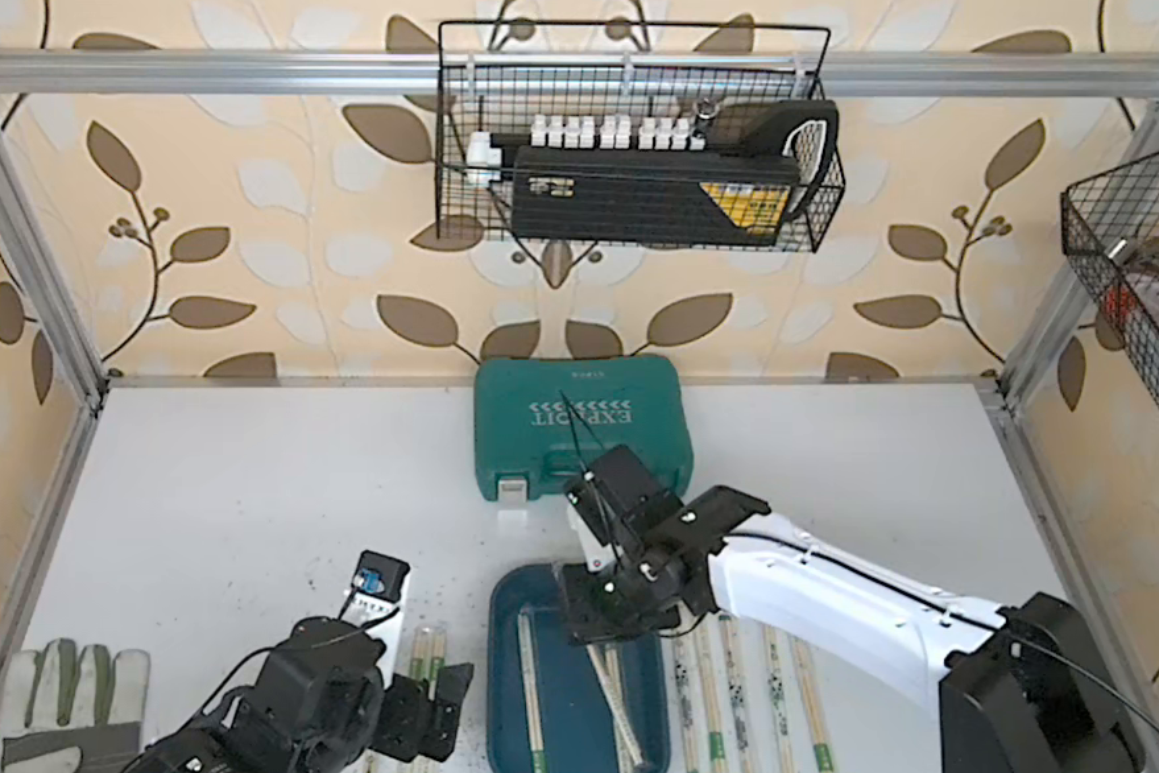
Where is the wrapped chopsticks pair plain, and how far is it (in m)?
(716, 705), 0.952 m
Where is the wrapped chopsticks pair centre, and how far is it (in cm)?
(413, 736), 69.3 cm
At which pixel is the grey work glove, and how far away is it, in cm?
(75, 711), 94.4 cm
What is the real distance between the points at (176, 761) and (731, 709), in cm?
57.5
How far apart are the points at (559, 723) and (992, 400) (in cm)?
73.4
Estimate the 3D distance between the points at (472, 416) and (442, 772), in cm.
42.8
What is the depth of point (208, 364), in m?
1.248
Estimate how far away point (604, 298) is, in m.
1.158
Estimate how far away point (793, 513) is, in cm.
109.7
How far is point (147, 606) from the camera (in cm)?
102.5
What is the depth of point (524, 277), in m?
1.132
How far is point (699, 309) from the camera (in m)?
1.176
